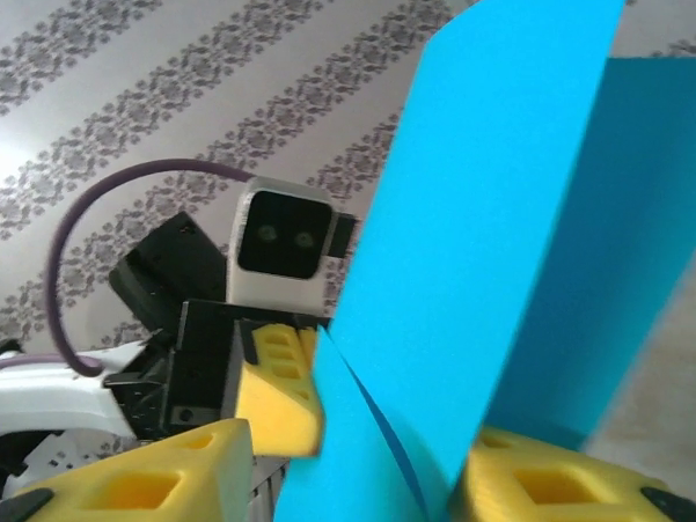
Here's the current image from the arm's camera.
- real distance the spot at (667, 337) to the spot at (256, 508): 65 cm
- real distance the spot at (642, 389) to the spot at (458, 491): 49 cm
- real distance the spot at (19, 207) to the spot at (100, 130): 17 cm
